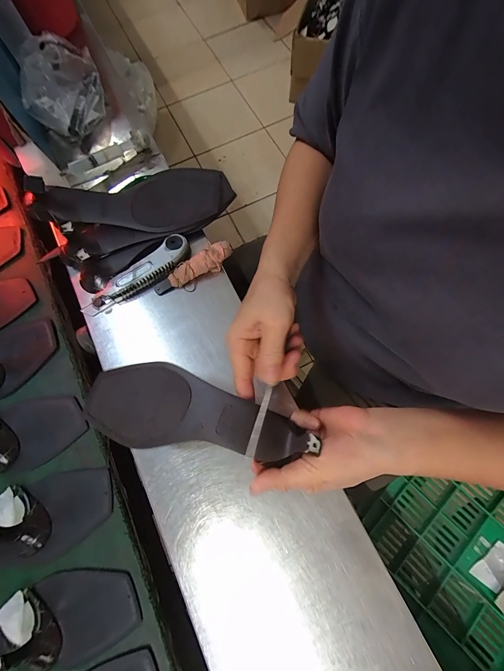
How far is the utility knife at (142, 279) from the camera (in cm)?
39.4
